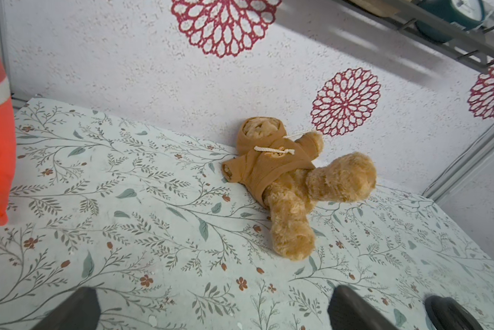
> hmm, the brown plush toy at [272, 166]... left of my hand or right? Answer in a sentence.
Relative to the end effector, the brown plush toy at [272, 166] falls on the right.
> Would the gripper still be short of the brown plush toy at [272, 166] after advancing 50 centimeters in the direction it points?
no
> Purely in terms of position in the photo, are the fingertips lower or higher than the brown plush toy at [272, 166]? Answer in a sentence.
In the photo, the fingertips appear lower than the brown plush toy at [272, 166].
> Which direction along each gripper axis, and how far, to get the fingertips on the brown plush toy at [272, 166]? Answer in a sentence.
Using the gripper's own axes, the move from the fingertips to the brown plush toy at [272, 166] is 9.4 centimeters right, 12.5 centimeters down and 32.7 centimeters forward.
